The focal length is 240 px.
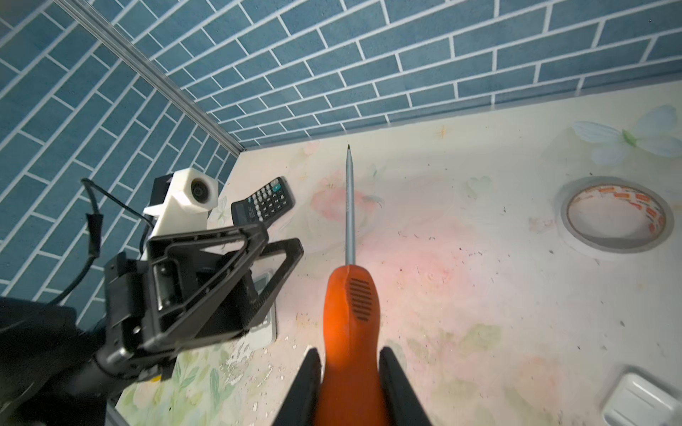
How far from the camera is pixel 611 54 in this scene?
35.7 centimetres

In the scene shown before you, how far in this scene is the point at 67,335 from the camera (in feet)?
0.545

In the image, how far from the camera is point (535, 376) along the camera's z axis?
27.2 centimetres

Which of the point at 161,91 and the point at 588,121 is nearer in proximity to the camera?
the point at 588,121

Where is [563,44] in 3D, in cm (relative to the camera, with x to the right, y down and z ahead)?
(32.5, -25.4, 36.2)

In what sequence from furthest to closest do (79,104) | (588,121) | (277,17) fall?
1. (79,104)
2. (277,17)
3. (588,121)

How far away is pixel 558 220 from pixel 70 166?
3.034 feet

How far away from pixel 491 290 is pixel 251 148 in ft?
2.642

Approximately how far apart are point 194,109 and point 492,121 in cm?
79.7

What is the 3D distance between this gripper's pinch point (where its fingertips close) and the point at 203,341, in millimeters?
128

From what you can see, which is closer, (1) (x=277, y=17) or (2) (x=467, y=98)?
(1) (x=277, y=17)

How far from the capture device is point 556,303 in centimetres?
29.1

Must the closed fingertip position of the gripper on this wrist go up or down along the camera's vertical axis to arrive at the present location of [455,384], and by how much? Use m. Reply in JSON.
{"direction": "down", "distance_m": 0.138}

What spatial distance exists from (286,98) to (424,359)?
0.604 m

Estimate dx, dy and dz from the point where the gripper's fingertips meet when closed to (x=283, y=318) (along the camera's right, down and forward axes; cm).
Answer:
(-11.8, 11.9, 36.0)

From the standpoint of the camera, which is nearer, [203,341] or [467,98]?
[203,341]

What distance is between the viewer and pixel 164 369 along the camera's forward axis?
18.4 cm

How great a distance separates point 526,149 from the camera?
38.7 centimetres

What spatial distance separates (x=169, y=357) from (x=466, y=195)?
0.418m

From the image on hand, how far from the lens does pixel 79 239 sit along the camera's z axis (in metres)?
0.544

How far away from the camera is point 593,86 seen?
0.399m

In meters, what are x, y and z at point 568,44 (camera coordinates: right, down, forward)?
(0.331, -0.252, 0.360)

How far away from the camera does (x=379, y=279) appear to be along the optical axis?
0.404 m

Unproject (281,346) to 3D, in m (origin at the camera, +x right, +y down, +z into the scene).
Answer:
(-0.119, 0.207, 0.432)

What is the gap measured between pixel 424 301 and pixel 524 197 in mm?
207

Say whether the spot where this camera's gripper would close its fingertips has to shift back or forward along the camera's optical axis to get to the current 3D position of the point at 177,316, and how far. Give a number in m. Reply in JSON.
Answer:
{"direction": "forward", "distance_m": 0.054}

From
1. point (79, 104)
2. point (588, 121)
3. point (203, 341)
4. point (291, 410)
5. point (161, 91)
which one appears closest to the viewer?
point (291, 410)
